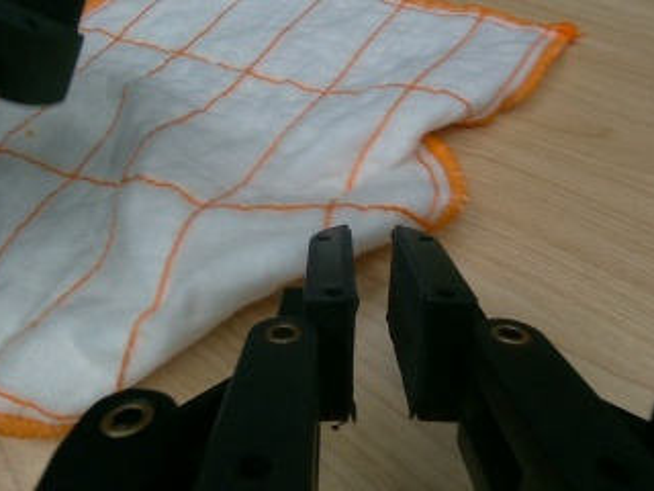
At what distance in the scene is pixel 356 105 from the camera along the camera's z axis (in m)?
0.198

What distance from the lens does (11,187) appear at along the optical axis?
189 mm

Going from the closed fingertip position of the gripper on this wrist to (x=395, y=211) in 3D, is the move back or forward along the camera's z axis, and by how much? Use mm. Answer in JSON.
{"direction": "forward", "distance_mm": 36}

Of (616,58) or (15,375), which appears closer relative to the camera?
(15,375)

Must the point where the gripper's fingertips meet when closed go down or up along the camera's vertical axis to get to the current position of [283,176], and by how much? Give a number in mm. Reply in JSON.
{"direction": "up", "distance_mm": 34}

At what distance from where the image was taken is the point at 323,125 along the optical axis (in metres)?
0.195

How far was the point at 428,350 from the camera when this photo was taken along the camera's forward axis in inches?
3.01

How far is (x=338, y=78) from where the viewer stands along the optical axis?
0.216m

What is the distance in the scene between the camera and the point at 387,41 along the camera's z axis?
0.231 m

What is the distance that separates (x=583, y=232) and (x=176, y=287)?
0.457 feet

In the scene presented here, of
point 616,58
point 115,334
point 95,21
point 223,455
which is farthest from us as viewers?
point 95,21

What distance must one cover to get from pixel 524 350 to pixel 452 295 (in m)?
0.015

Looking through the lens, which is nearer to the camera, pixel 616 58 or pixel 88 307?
pixel 88 307

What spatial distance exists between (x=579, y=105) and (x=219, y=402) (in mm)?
201

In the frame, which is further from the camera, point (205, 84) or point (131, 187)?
point (205, 84)

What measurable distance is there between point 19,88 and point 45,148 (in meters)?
0.098

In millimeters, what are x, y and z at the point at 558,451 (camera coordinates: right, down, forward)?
(26, 23, 50)

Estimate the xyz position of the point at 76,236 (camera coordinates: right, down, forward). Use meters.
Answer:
(-0.097, -0.004, 0.171)

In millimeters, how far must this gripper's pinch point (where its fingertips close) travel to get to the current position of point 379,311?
37

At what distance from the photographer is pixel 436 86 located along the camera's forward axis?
0.643ft

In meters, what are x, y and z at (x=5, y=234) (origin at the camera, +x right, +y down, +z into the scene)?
(-0.127, -0.004, 0.174)

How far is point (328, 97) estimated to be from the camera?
210mm

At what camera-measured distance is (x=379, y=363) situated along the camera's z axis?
5.38 inches

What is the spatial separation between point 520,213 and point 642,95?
0.094m

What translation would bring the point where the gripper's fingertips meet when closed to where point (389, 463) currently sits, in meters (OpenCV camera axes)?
(0.008, 0.053, 0.009)

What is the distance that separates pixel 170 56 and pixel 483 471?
241 mm

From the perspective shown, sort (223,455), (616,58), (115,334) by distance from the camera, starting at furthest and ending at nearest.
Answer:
(616,58)
(115,334)
(223,455)
